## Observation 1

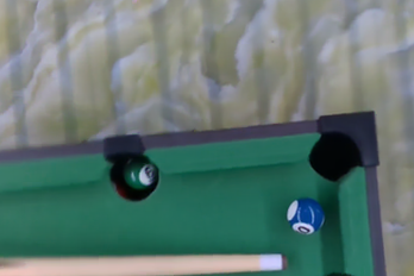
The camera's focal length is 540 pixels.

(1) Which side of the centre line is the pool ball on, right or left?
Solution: right
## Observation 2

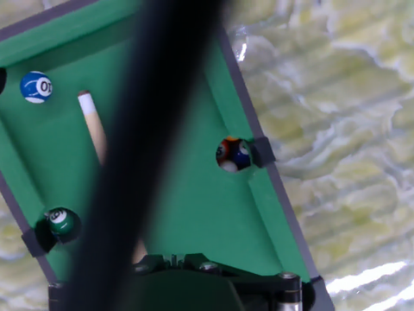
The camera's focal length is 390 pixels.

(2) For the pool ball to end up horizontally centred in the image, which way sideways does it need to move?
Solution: right
